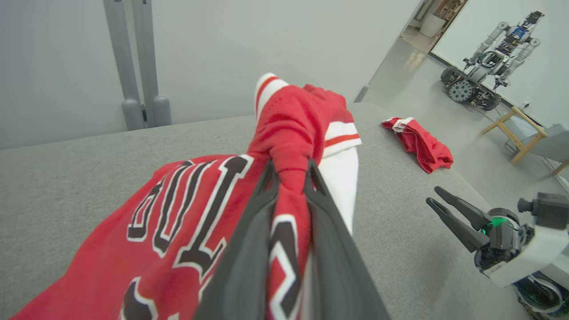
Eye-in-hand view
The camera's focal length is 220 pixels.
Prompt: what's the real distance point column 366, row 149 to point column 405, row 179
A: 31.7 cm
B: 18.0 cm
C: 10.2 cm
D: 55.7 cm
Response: C

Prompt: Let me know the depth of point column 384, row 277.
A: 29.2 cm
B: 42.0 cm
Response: A

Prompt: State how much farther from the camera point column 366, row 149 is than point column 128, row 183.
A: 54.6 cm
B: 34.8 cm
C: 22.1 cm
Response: C

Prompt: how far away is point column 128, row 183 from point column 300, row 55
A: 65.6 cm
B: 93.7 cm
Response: A

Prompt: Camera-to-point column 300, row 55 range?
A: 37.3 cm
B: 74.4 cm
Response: B

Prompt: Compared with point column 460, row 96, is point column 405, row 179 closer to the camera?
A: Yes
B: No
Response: A

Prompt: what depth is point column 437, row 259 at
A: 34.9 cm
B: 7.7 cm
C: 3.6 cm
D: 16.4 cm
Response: A

